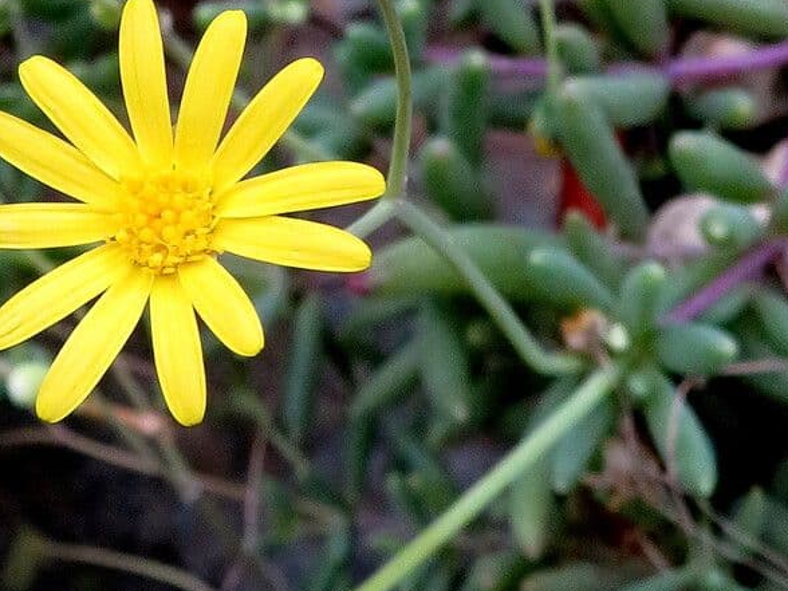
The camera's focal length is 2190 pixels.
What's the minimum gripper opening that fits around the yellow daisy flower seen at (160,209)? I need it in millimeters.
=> 20 mm.
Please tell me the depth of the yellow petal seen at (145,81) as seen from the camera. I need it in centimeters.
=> 10.0 cm.
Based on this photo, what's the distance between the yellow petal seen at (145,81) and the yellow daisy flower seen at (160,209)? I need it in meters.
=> 0.007 m.
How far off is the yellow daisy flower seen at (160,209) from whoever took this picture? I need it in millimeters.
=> 103 mm.
